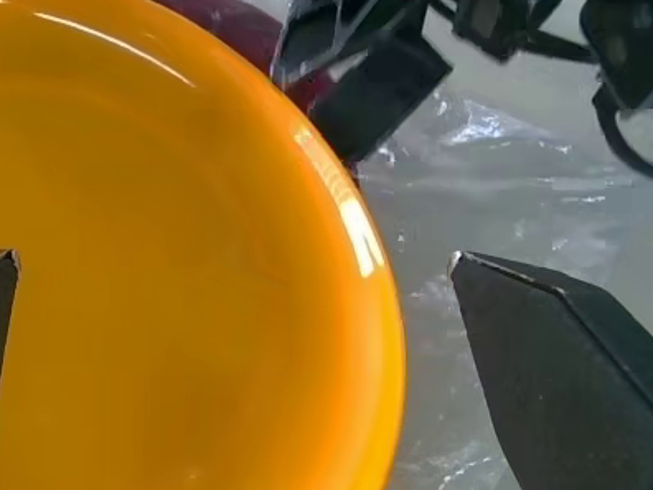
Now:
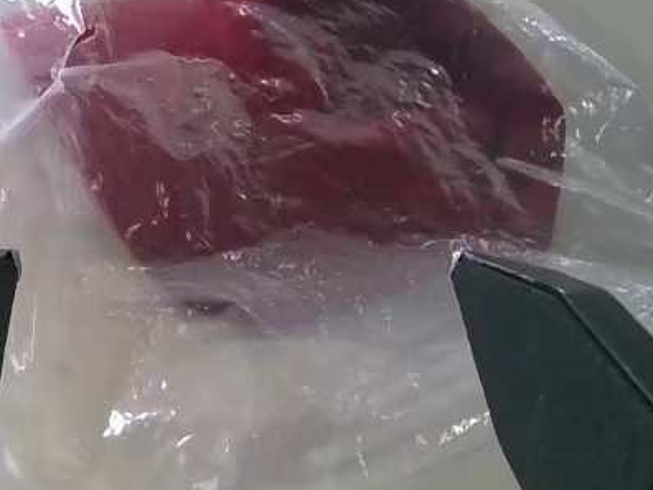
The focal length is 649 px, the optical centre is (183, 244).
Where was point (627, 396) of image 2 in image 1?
on the gripper
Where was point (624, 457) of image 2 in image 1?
on the gripper
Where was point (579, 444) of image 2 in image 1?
on the gripper
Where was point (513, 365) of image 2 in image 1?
on the gripper
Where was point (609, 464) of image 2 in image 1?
on the gripper
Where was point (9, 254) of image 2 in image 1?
on the gripper
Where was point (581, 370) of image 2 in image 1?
on the gripper
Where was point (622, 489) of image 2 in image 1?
on the gripper
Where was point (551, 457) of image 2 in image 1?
on the gripper
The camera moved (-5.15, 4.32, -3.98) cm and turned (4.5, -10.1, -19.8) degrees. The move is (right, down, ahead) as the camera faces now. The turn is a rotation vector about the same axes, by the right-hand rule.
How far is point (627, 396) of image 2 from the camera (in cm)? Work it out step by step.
Same point in image 1: it moves with the camera, so can't triangulate
Depth by eye ≈ 6.6 cm
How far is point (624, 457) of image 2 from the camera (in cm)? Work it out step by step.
Same point in image 1: it moves with the camera, so can't triangulate
Depth by eye ≈ 6.5 cm
